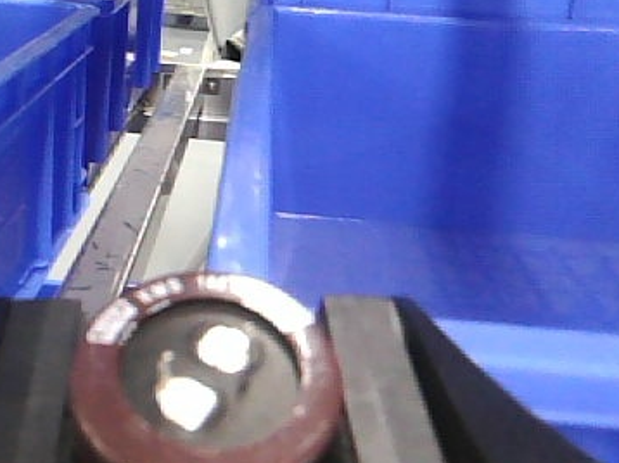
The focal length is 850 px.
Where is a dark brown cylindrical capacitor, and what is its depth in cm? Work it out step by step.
Position in the image: (208, 389)
Endpoints: (76, 421), (336, 421)
Apparent size = 336 − 76 = 260 px
True size ≈ 2.5 cm
Distance = focal length × true size / apparent size = 850 × 2.5 / 260 = 8.2 cm
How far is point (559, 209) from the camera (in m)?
0.654
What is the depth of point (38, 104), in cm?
50.3
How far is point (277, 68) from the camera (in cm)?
63.6
